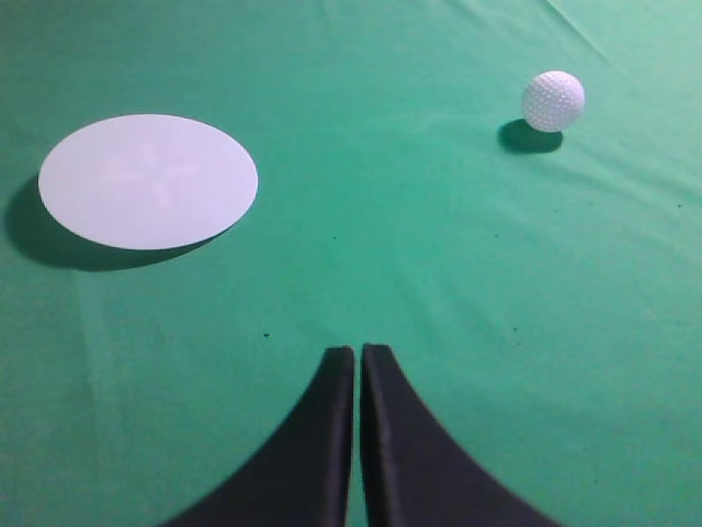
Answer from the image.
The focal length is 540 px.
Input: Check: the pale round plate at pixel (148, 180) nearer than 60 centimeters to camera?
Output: yes
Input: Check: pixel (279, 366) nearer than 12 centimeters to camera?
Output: no
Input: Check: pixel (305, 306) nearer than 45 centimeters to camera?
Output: yes
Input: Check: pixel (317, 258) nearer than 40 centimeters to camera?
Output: yes
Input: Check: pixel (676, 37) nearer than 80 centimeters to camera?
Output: yes
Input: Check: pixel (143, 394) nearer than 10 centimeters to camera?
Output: no
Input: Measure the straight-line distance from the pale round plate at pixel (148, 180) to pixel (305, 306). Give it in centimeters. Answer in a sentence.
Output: It comes to 12.7 centimeters.
